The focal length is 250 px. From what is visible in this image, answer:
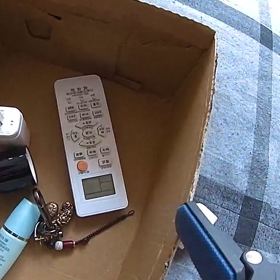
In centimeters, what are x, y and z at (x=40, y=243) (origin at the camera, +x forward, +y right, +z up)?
(19.6, -8.4, -9.3)

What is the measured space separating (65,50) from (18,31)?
0.179ft

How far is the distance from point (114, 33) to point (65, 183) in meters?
0.144

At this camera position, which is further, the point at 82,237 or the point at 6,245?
the point at 82,237

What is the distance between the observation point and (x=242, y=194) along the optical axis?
266mm

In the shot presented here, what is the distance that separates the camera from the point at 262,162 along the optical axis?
0.284 metres

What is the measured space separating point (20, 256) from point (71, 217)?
62 millimetres

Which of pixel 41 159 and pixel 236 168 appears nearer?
pixel 41 159

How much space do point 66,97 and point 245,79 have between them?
9.52 inches

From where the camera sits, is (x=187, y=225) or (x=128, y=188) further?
(x=128, y=188)

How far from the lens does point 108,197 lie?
21.8 centimetres

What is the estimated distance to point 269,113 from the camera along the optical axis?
1.030 ft

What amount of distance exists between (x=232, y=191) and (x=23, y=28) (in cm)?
28.2

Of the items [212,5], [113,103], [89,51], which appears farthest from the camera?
[212,5]

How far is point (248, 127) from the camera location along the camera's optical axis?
0.971 ft

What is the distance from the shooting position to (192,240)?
100mm

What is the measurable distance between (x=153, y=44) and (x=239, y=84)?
162mm

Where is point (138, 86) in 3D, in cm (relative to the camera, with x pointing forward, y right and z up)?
(26.8, -0.1, 5.7)

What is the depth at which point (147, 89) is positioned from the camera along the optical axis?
272 millimetres

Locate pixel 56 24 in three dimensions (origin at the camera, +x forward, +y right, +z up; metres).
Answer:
(0.209, -0.074, 0.109)

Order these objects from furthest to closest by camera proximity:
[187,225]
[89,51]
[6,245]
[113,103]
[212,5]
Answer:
1. [212,5]
2. [113,103]
3. [89,51]
4. [6,245]
5. [187,225]

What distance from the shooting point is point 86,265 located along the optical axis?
0.207m

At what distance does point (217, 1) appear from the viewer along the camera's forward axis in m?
0.369
